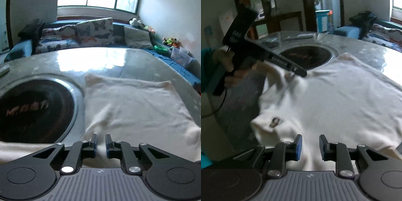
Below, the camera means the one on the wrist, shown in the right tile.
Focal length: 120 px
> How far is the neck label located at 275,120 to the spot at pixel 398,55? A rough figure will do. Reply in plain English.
Roughly 53 cm.
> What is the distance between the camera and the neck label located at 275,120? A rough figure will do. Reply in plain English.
Looks like 20 cm.
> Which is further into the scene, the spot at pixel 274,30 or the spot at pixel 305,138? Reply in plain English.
Looks like the spot at pixel 274,30.
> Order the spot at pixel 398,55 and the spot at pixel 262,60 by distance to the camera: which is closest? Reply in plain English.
The closer one is the spot at pixel 262,60.
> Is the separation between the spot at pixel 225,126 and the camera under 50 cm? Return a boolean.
True
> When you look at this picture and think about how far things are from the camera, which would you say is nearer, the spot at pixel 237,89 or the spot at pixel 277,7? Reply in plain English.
Pretty sure it's the spot at pixel 237,89.
